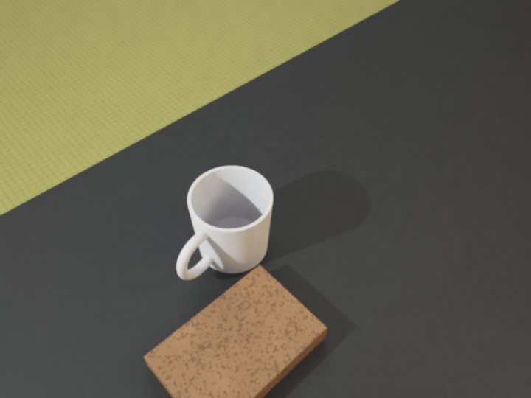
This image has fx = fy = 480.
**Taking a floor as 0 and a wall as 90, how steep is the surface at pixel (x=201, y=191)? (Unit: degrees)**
87

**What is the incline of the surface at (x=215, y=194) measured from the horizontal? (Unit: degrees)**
87

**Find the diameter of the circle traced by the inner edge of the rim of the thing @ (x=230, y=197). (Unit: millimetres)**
76

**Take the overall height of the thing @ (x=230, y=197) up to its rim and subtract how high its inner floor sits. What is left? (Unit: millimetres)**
77

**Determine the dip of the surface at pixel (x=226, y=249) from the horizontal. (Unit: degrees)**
87

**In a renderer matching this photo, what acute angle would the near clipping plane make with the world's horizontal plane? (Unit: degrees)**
39

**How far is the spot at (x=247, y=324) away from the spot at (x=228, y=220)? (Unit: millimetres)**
138

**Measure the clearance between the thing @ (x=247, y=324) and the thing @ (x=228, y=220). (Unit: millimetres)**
11

